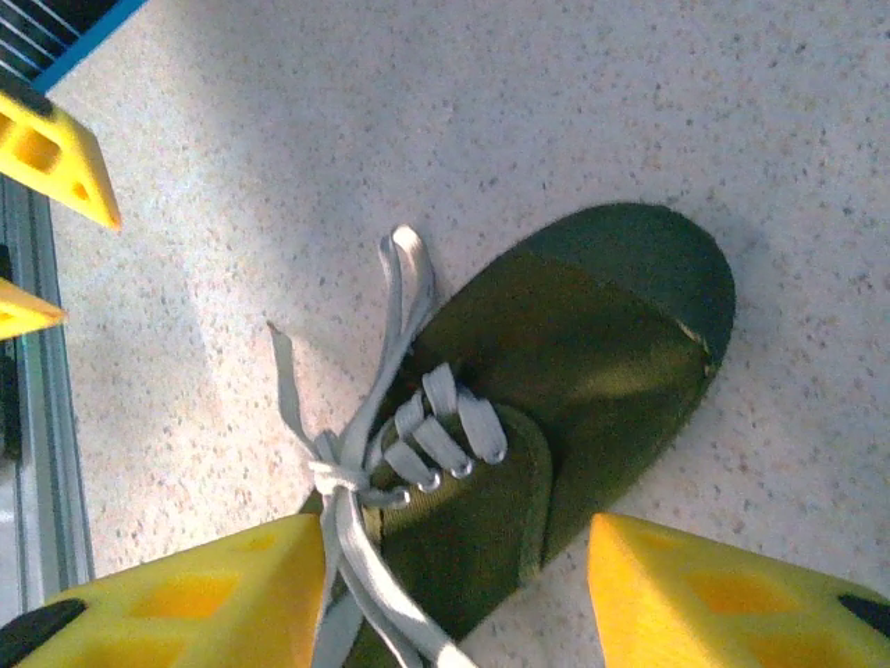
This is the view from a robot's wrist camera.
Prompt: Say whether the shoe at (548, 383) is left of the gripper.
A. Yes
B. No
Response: B.

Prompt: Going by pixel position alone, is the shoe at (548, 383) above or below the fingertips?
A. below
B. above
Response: B.

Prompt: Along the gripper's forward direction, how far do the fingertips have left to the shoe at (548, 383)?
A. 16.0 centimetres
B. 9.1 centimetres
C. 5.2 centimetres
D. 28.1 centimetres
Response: B.

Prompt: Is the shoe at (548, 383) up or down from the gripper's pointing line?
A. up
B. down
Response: B.

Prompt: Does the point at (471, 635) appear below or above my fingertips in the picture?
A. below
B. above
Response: A.

